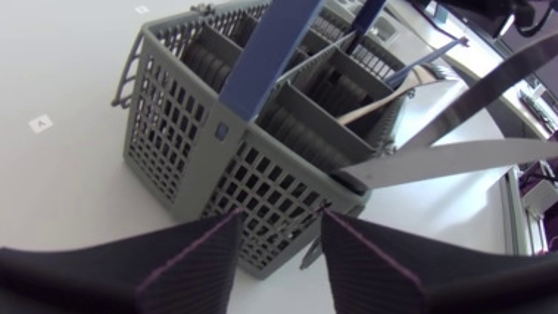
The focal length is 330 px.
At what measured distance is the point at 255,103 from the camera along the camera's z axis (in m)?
0.144

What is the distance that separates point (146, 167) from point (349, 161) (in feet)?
0.455

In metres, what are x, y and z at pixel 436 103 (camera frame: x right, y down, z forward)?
(0.326, -0.105, 0.630)

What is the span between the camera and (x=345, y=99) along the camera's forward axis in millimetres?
293

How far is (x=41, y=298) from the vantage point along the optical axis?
0.040 metres

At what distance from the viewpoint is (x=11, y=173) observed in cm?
18.5

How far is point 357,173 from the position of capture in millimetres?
151

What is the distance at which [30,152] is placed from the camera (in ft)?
0.663

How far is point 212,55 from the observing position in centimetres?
21.2

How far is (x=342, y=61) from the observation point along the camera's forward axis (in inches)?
10.99

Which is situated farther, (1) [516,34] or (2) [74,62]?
(1) [516,34]

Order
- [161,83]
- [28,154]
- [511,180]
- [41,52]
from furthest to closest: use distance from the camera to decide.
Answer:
[511,180]
[41,52]
[28,154]
[161,83]

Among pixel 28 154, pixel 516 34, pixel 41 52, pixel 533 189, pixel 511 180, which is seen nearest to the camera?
pixel 28 154

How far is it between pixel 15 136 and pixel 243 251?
0.652ft

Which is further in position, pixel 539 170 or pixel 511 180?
pixel 511 180

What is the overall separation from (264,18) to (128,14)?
329mm

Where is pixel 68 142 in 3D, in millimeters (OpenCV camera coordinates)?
(-166, -9, 226)

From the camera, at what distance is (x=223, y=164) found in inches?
6.70

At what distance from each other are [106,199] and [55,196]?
1.53 inches

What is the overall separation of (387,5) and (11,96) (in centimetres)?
126.1

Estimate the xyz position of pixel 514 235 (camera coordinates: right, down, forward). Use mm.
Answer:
(360, 128, 412)

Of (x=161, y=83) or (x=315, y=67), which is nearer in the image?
(x=161, y=83)

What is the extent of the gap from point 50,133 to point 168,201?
115 mm
